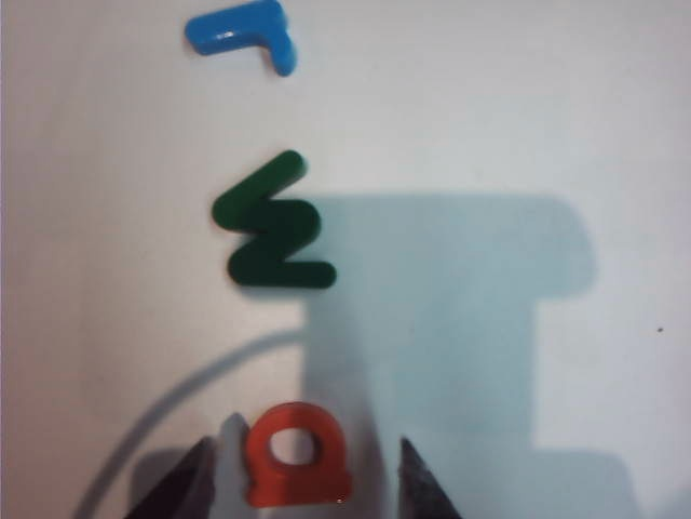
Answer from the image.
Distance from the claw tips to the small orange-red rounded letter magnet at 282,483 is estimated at 2 cm.
